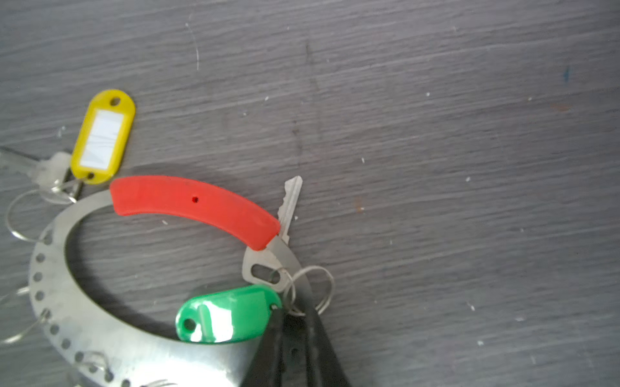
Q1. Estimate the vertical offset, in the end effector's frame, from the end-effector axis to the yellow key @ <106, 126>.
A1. up by 6.7 cm

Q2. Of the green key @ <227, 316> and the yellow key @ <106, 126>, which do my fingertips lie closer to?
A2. green key

